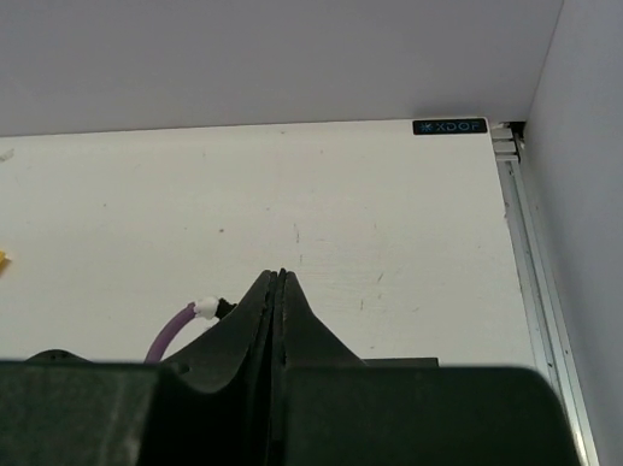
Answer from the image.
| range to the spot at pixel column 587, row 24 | 521 mm |
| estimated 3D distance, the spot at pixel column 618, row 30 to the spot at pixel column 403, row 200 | 308 mm |
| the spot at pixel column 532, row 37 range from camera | 627 mm |
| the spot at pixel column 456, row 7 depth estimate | 602 mm |
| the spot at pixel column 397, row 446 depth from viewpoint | 30 mm |
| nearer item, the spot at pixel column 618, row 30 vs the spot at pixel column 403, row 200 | the spot at pixel column 618, row 30 |
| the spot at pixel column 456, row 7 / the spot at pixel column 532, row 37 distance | 114 mm |
